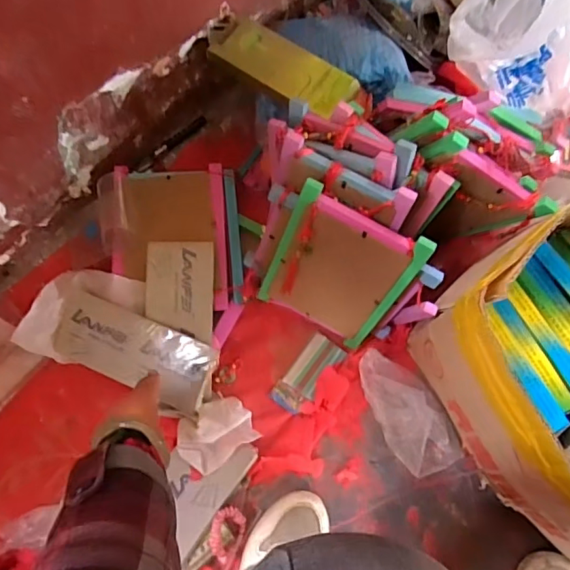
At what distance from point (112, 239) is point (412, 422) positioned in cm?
46.6

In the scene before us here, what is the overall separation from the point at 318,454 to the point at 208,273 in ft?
0.911

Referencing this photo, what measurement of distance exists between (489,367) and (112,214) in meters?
0.497

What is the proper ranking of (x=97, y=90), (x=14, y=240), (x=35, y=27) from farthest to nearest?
(x=14, y=240), (x=97, y=90), (x=35, y=27)

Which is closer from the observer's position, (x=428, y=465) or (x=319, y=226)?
(x=319, y=226)

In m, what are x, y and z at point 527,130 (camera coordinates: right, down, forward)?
(0.285, -0.182, 0.604)

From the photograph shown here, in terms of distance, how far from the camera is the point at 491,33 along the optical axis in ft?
2.552

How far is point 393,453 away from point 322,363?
14.6 centimetres

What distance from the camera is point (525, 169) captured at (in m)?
0.579

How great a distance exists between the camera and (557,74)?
78.2 centimetres

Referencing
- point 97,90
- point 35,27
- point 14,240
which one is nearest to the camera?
point 35,27

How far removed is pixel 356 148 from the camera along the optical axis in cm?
56.1

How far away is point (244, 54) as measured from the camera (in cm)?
68.5

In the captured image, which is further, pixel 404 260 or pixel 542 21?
pixel 542 21

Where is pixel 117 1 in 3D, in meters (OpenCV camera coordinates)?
(-0.181, -0.307, 0.556)

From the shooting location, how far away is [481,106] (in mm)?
554

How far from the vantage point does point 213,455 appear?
2.080 feet

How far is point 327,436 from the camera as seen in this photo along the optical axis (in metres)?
0.678

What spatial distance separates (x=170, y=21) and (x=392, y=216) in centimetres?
37.4

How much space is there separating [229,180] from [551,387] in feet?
1.629

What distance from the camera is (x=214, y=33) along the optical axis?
706mm

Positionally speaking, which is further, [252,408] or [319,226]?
[252,408]

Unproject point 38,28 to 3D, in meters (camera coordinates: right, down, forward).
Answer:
(-0.244, -0.254, 0.509)
